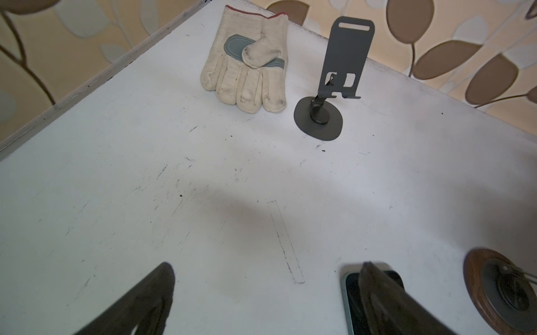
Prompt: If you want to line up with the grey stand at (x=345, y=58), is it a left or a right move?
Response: Confirmed: right.

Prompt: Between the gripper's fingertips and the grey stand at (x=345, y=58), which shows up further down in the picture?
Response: In the picture, the gripper's fingertips appear further down.

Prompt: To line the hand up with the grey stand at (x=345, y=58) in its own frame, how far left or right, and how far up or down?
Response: To line the gripper up with the grey stand at (x=345, y=58) in its own frame, it should move 9.9 centimeters to the right and 9.6 centimeters up.

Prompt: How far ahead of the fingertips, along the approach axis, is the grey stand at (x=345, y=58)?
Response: Around 20.7 centimeters to go.

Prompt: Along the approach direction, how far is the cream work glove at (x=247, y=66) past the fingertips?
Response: 28.6 centimeters from the fingertips.

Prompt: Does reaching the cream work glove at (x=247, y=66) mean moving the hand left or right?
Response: My answer: left.

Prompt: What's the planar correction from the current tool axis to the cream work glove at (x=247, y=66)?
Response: Move the gripper 3.4 centimeters to the left and 8.7 centimeters up.

